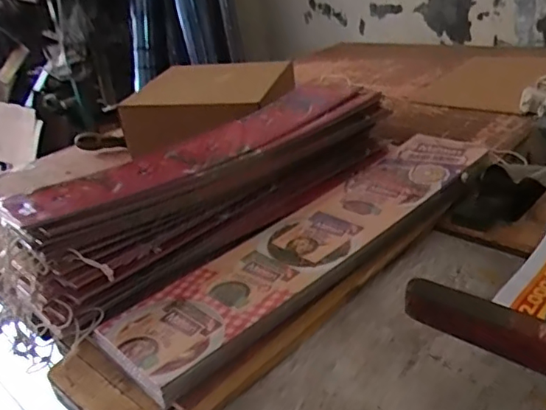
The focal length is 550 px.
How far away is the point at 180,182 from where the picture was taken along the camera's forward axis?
27.11 inches

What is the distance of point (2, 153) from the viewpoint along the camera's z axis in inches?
100.87

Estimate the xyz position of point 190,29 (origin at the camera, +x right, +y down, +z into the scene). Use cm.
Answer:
(-34.4, -73.5, 232.4)

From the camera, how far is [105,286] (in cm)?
60.0

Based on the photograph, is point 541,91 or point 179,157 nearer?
point 179,157

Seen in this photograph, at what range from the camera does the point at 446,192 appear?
0.727 meters

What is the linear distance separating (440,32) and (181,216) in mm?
1598

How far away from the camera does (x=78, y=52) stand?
250.1 cm

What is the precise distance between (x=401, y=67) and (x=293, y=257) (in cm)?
90.7

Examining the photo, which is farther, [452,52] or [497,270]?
[452,52]

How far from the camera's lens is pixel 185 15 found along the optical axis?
7.537 ft

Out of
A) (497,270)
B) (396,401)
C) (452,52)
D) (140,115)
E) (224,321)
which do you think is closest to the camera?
(396,401)

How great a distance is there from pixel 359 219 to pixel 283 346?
0.703ft

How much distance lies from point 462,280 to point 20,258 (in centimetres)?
47.6

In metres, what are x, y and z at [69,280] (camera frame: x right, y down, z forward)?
(-0.212, 0.079, 0.587)

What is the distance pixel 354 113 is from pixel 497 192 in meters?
0.262

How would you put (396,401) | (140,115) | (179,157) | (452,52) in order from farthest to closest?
1. (452,52)
2. (140,115)
3. (179,157)
4. (396,401)

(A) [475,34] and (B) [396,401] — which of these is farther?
(A) [475,34]

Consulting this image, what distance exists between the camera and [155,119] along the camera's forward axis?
91.5cm

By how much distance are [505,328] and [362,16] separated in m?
1.986

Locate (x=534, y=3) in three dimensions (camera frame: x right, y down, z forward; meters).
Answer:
(0.813, -0.627, 1.676)

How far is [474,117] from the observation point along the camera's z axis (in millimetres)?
1001

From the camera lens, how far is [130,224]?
24.94 inches
